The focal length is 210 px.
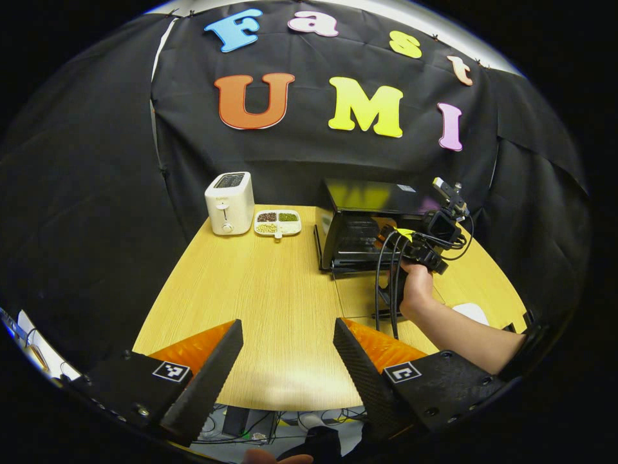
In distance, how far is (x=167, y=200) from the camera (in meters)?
0.705

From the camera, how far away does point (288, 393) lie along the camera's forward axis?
0.740 feet

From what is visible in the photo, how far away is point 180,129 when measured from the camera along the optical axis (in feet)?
1.884

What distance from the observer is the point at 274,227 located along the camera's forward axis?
60.3 centimetres

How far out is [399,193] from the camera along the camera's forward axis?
0.502m

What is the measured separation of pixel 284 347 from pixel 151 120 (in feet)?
2.997

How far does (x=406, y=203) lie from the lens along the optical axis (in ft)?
1.463

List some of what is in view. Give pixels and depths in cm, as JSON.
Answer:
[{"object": "wooden table", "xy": [270, 290], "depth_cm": 42.2}]

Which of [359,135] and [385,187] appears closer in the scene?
[385,187]

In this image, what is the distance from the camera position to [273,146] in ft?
2.301

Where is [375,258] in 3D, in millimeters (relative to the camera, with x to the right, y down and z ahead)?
(164, 73, 483)

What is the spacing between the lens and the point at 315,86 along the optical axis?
1.916 feet

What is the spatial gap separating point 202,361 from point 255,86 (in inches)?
33.62

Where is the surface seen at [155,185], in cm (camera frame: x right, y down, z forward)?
(-59.3, -21.2, 61.9)

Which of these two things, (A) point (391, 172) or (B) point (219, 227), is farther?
(A) point (391, 172)

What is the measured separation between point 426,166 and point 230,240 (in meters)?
0.871

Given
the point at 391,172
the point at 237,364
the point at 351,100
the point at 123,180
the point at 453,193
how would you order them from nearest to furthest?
the point at 237,364 → the point at 453,193 → the point at 123,180 → the point at 351,100 → the point at 391,172

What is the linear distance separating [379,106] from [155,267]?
1182 mm
